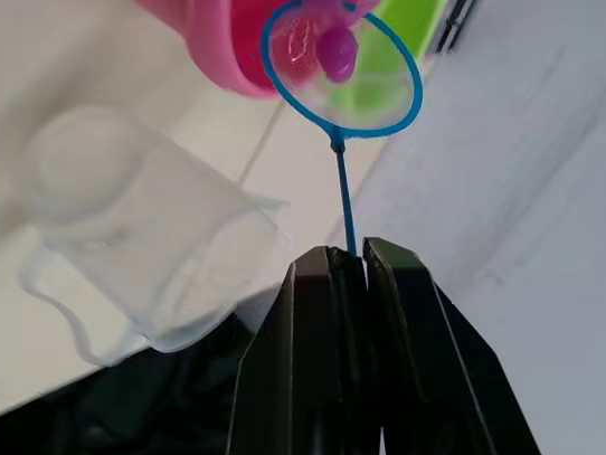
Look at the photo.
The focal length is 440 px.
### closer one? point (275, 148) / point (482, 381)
Point (482, 381) is closest.

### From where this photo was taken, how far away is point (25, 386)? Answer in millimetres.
It's roughly 291 millimeters from the lens.

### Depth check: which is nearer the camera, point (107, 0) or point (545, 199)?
Point (107, 0) is in front.

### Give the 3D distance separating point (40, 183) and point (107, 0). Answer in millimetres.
Around 91 millimeters.

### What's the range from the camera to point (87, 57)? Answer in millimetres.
Estimated at 198 millimeters.

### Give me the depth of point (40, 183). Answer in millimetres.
208 millimeters from the camera.

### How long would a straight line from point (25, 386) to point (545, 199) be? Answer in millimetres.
669 millimeters

